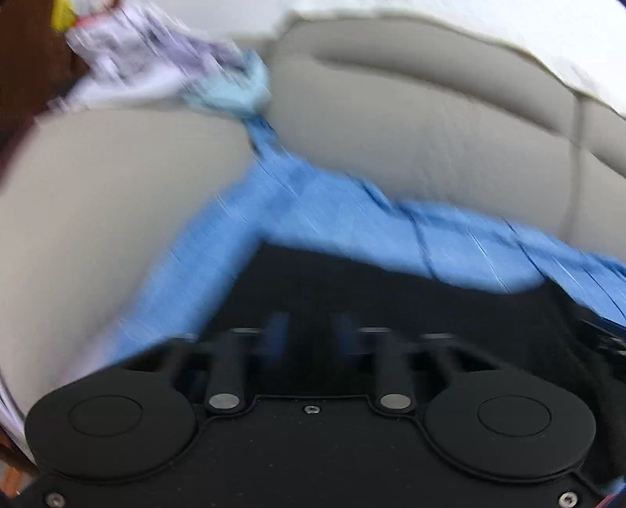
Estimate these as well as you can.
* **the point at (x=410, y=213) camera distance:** 0.439 meters
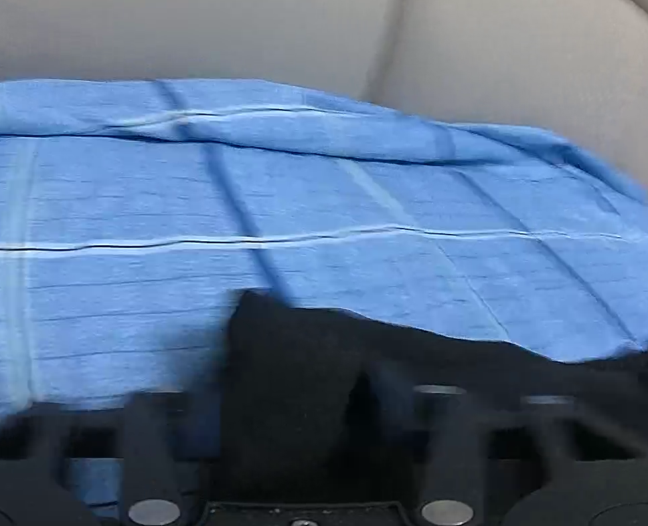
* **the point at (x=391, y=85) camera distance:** 0.383 meters
